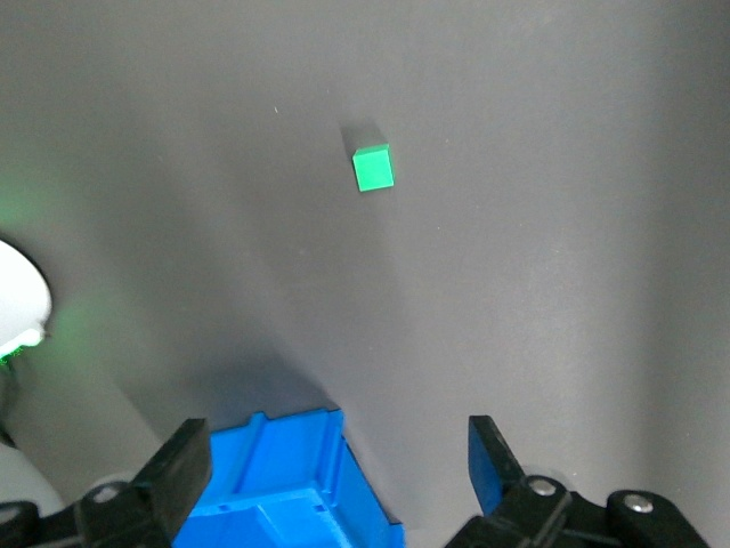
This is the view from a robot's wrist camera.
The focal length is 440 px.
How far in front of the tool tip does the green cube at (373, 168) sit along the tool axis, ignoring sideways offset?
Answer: ~0.296 meters
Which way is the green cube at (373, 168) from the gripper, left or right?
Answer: right
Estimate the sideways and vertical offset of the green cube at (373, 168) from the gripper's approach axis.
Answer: 0.015 meters to the right and 0.148 meters up
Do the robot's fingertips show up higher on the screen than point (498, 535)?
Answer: yes
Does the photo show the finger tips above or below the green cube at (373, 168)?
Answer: below
